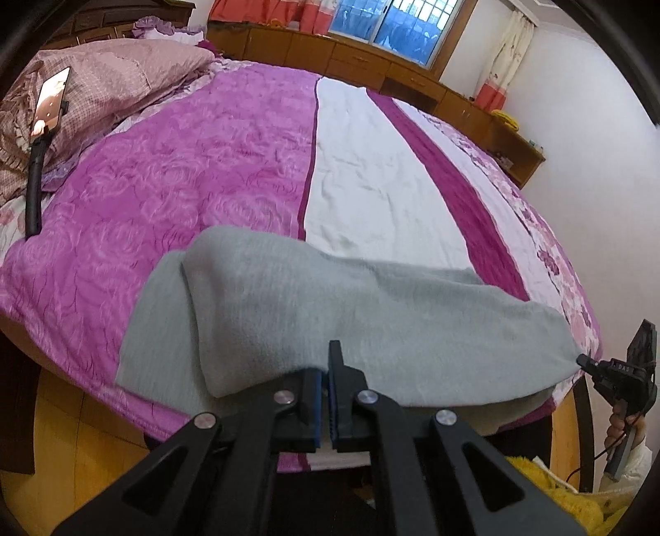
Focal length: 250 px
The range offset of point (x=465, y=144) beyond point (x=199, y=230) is 0.772 metres.
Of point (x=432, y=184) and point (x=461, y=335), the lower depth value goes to point (x=461, y=335).
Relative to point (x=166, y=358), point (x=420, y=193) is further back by 0.291 metres.
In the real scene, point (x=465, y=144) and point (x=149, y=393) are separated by 1.474 metres, point to point.
